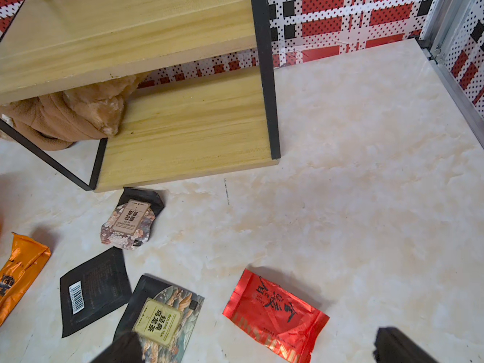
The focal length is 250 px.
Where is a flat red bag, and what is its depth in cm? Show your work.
Pixel: (274, 319)
Endpoints: (232, 293), (315, 343)
Size in the image = √((315 − 232)² + (343 − 293)²) = 97 px
Physical size ≈ 10.2 cm
Distance = focal length × physical size ÷ size in the image = 250 × 10.2 ÷ 97 = 26.3 cm
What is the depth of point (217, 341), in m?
0.28
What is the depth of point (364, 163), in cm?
35.8
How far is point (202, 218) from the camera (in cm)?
35.4
